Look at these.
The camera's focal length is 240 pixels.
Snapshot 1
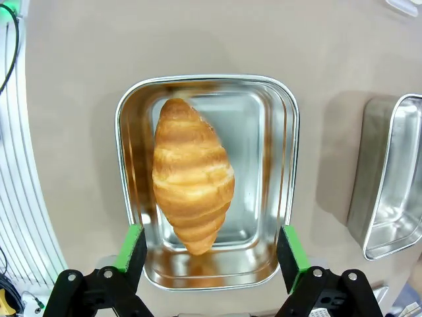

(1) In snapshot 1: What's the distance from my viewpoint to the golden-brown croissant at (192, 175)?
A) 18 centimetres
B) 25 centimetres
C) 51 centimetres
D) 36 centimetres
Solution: A
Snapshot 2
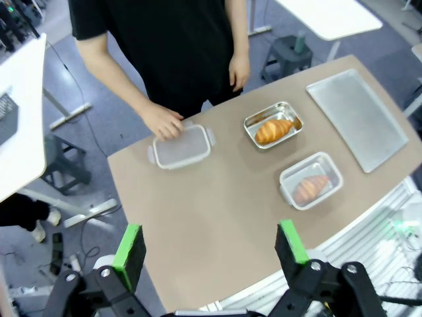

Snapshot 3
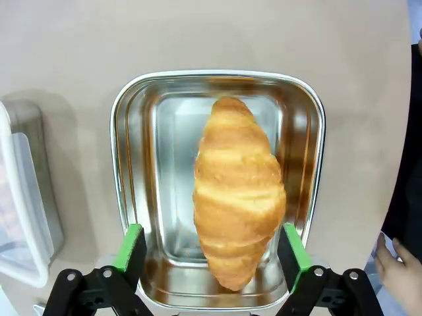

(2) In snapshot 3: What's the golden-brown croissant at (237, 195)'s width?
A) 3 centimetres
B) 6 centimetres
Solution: B
